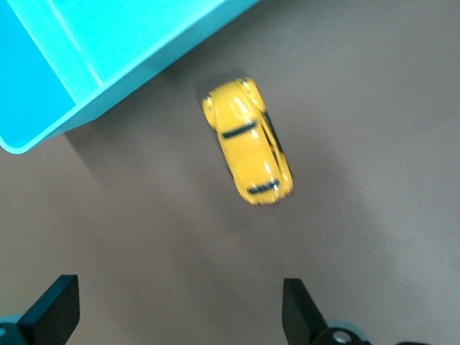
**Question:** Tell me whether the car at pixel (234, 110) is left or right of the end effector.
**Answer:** Right.

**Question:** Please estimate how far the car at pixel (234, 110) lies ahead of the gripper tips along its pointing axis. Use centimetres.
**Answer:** ~11.2 centimetres.

